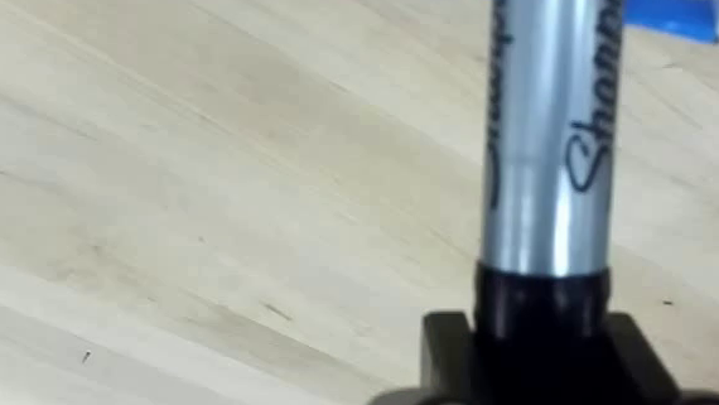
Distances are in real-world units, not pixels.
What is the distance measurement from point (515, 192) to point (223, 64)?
0.752 feet

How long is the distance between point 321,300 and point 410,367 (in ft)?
0.23

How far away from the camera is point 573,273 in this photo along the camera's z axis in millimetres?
148

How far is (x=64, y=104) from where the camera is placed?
0.39 meters

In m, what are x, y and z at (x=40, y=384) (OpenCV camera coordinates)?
(-0.197, 0.113, 0.566)

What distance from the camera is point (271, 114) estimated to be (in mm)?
373

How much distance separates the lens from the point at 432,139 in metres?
0.37

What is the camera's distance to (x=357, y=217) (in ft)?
1.35

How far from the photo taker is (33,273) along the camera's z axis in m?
0.48

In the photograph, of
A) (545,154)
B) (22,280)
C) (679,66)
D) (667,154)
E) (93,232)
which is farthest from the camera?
(22,280)

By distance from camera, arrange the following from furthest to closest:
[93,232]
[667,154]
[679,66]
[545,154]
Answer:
[93,232], [667,154], [679,66], [545,154]

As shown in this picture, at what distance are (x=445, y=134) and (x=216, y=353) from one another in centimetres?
21.5

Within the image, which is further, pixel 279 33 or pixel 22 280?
pixel 22 280

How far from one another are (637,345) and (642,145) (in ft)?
0.72

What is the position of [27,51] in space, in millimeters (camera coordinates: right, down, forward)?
(-129, -58, 367)

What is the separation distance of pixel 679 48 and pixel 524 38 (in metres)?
0.20

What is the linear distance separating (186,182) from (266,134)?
52 mm

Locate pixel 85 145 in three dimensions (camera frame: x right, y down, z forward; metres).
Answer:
(-0.118, -0.024, 0.401)

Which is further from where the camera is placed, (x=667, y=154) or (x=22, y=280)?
(x=22, y=280)

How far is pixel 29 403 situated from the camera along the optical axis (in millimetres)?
585

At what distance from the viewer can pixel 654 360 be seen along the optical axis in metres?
0.15

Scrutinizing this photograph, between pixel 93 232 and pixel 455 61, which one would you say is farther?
pixel 93 232

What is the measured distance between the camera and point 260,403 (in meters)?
0.55
